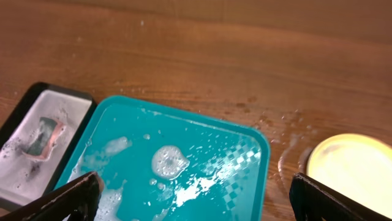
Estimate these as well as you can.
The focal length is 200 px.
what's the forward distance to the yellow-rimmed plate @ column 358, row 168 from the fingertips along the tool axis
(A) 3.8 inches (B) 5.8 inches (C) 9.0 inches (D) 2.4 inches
(C) 9.0 inches

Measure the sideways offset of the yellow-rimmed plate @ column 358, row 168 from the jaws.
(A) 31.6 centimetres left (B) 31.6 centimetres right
(B) 31.6 centimetres right

